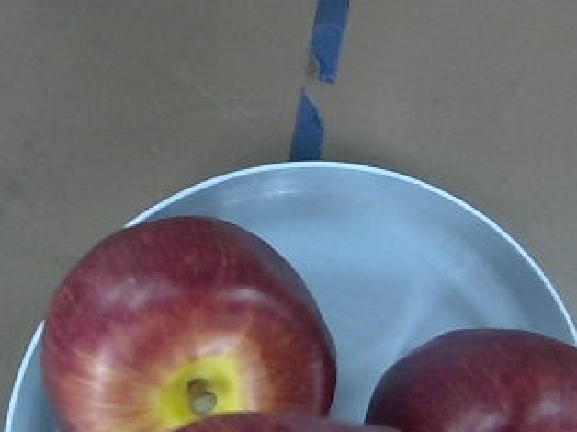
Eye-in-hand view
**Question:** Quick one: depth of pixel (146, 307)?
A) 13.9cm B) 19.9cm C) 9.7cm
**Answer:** B

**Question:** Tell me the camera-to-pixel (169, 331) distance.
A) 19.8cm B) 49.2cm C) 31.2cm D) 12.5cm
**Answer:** A

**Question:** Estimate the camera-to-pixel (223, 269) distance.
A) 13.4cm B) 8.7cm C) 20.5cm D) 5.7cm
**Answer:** C

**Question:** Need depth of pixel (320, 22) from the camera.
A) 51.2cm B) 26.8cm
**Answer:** B

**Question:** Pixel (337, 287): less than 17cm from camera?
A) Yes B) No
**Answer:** B

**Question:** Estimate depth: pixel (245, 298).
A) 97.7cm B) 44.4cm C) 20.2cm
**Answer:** C

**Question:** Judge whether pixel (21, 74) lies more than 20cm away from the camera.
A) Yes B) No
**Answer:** A

